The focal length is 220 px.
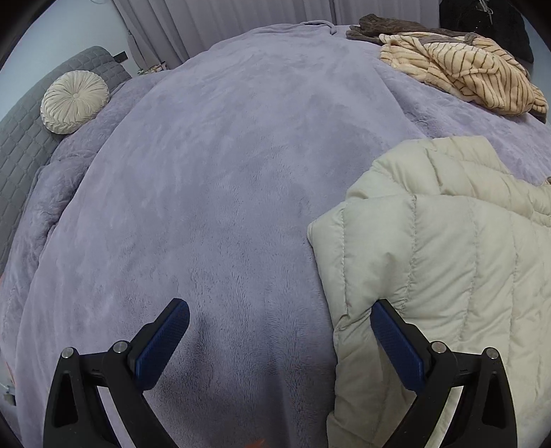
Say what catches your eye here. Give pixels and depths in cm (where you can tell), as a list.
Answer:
- jacket (437, 278): 8.8 cm
- dark garment (487, 20)

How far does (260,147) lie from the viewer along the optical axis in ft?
0.673

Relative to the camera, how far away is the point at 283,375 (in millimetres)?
104

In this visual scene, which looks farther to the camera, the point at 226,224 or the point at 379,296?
the point at 226,224

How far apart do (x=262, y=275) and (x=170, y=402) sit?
0.380 feet

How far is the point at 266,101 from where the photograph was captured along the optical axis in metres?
0.255

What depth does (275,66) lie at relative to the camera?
332mm

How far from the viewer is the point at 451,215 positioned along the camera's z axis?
0.318ft

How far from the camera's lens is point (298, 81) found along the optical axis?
0.280 m

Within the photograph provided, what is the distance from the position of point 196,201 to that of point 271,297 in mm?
109

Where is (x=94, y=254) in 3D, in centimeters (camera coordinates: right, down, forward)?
(-21.8, 3.3, 19.5)

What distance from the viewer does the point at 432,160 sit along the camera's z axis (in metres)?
0.125

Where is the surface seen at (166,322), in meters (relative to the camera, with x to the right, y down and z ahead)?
(-0.050, 0.043, 0.082)

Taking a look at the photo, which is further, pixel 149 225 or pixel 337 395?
pixel 149 225

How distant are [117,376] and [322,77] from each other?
0.382 metres

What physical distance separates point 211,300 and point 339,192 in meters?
0.122

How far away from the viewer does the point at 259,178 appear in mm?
183

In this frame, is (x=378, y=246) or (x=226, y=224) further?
(x=226, y=224)
